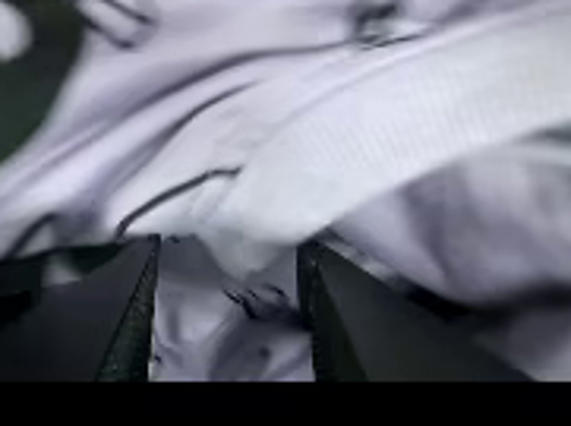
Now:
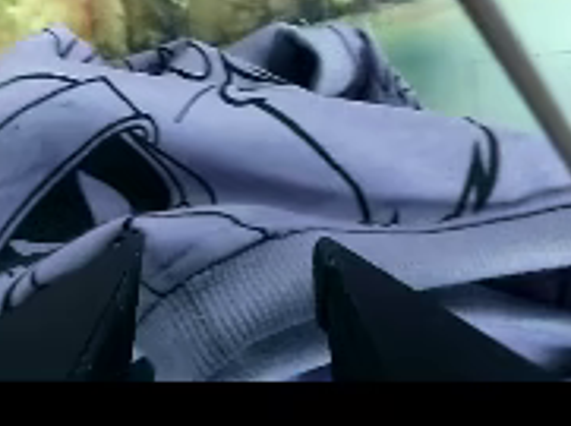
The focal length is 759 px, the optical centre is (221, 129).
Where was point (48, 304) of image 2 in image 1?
on the gripper
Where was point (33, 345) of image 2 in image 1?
on the gripper
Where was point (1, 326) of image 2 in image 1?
on the gripper
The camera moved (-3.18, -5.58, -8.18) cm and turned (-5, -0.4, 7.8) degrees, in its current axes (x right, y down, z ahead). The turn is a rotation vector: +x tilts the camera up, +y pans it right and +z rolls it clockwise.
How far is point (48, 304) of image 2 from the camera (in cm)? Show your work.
In image 1: it moves with the camera, so can't triangulate
Depth ≈ 12.1 cm
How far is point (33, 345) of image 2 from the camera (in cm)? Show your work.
In image 1: it moves with the camera, so can't triangulate
Depth ≈ 10.6 cm
